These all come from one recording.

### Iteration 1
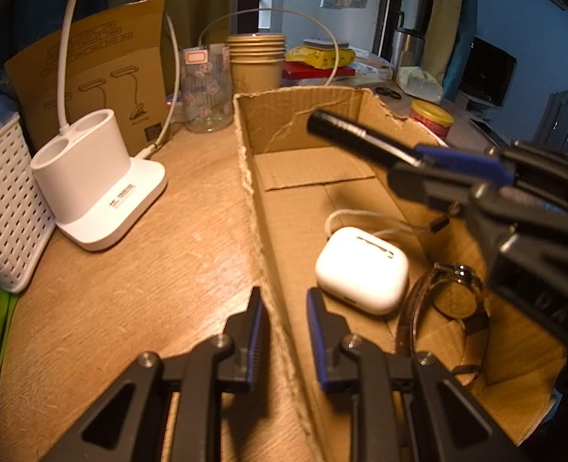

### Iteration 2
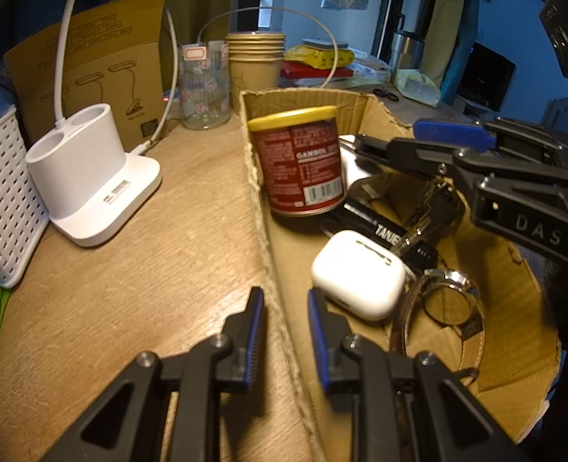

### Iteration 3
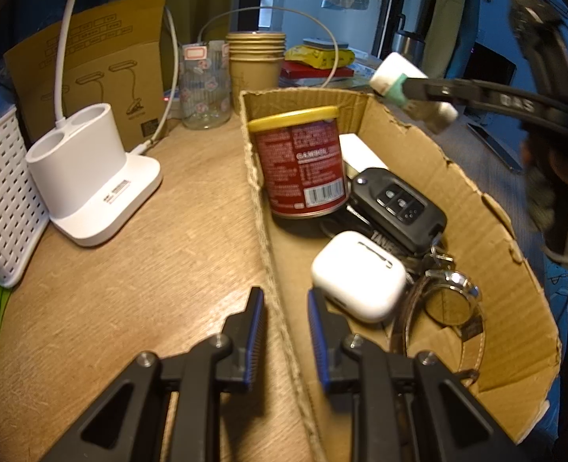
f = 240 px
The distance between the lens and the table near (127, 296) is 12.2 cm.
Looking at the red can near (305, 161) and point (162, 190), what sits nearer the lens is the red can near (305, 161).
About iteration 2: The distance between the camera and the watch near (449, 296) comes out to 10.9 cm.
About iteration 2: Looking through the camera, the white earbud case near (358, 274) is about 12.0 cm away.
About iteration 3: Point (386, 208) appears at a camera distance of 13.4 cm.
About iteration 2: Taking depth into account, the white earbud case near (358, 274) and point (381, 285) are 1.4 cm apart.
